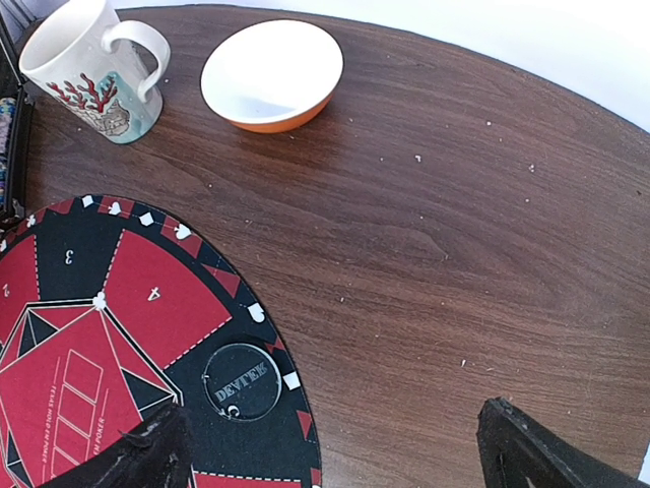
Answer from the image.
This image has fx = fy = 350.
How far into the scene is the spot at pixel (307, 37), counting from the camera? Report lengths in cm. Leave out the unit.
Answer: 26.8
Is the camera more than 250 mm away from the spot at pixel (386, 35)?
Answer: Yep.
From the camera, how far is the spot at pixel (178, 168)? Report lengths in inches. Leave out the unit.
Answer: 11.6
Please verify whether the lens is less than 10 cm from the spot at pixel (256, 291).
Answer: Nope.
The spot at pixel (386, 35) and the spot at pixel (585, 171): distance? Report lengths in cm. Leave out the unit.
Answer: 25.5
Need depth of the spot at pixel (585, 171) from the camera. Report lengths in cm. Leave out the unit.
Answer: 27.8
